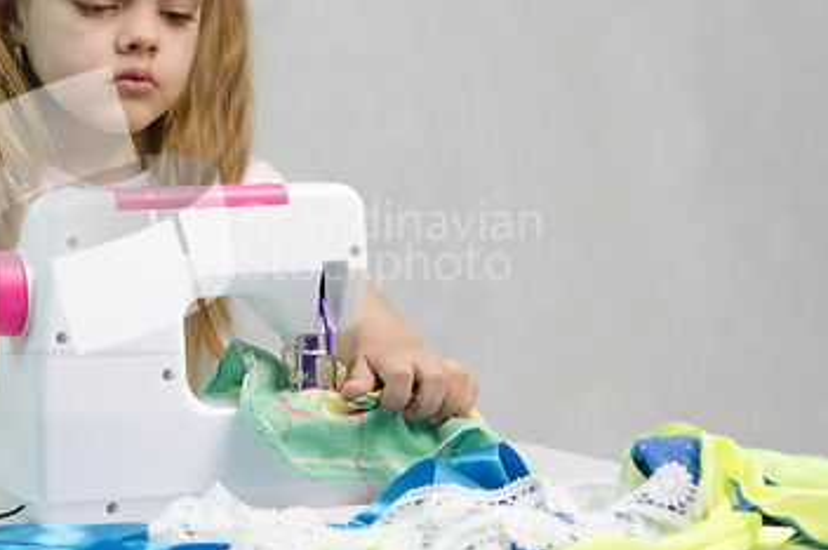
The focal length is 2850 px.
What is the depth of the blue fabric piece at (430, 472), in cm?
160.6
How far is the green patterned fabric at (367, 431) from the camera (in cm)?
166.7
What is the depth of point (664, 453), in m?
1.545
